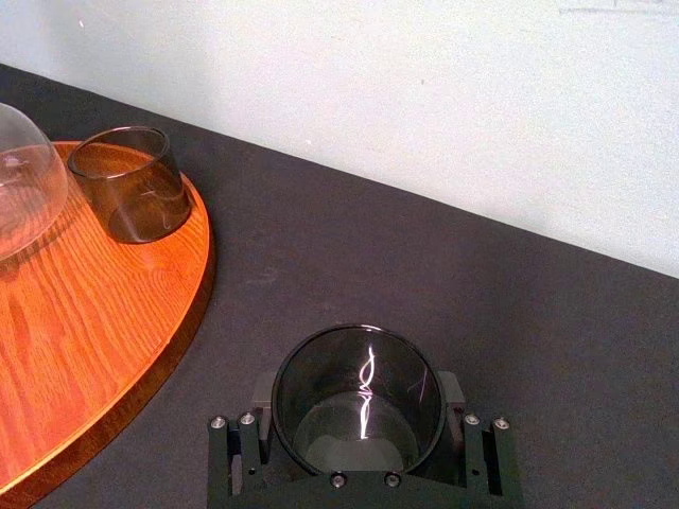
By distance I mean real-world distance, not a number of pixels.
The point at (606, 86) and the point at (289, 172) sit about 240 mm from each other.
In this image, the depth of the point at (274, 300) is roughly 266 mm.
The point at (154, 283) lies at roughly 273 mm from the camera.
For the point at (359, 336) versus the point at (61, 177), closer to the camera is the point at (359, 336).
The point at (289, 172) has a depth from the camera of 371 mm.
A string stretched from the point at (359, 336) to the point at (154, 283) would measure 159 mm.
